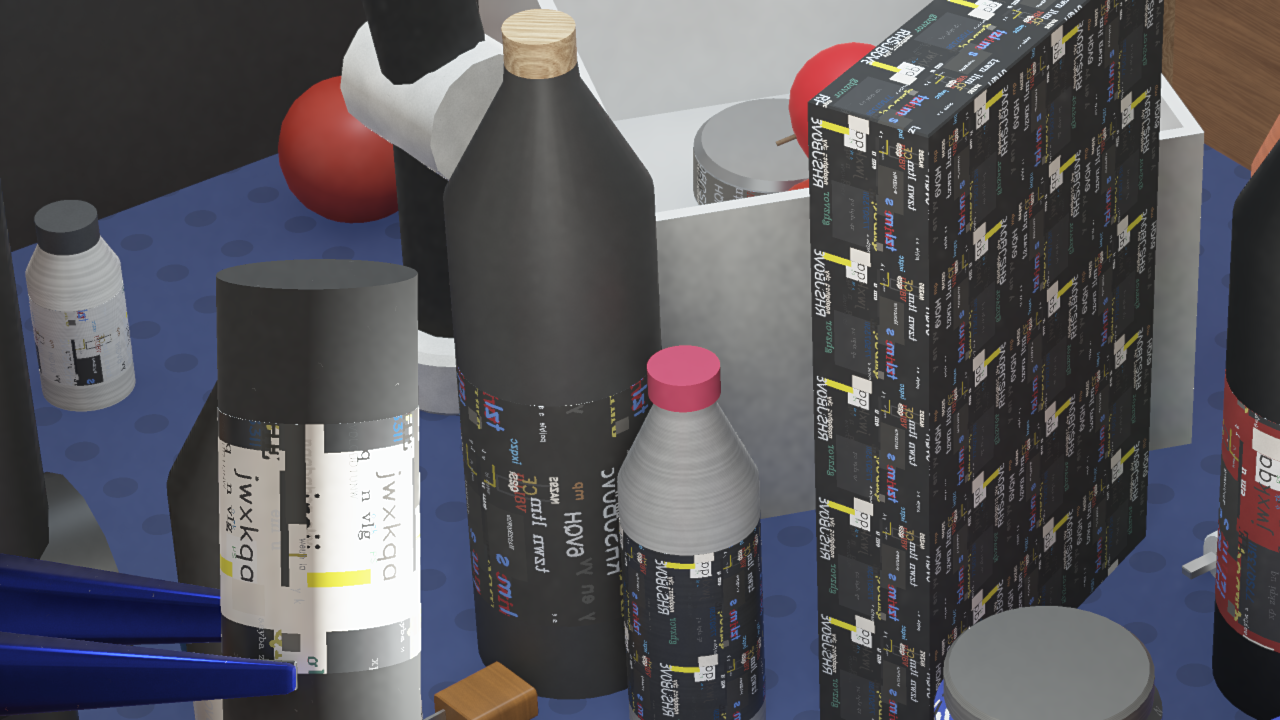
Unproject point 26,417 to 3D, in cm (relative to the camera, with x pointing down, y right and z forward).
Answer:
(2.1, -22.5, 151.3)

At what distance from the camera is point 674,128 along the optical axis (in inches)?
86.84

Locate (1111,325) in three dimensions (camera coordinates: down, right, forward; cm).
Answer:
(-1.5, 20.4, 178.2)

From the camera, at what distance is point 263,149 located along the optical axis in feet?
7.941

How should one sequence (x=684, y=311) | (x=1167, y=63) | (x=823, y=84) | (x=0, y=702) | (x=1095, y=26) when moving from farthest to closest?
1. (x=1167, y=63)
2. (x=823, y=84)
3. (x=684, y=311)
4. (x=1095, y=26)
5. (x=0, y=702)

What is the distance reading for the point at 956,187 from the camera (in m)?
1.617

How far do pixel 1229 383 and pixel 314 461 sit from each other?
0.605 m

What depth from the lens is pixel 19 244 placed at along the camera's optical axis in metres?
2.348

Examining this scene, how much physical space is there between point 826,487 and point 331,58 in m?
0.791

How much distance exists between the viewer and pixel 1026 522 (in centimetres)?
176.6

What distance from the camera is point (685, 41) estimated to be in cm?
219.9

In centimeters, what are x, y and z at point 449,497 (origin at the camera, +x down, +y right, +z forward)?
(6.5, -8.9, 193.3)

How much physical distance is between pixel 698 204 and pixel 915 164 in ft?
1.715

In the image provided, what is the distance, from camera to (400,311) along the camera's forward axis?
1.214m

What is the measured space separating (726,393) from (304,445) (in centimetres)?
67.4

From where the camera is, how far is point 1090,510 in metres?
1.821

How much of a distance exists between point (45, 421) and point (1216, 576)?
0.587 m

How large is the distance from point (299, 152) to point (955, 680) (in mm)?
643

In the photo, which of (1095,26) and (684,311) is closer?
(1095,26)

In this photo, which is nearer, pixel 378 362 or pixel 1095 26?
pixel 378 362

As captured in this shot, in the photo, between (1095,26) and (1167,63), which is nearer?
(1095,26)

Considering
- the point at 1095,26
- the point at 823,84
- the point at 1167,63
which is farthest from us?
the point at 1167,63

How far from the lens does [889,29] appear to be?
2226 millimetres
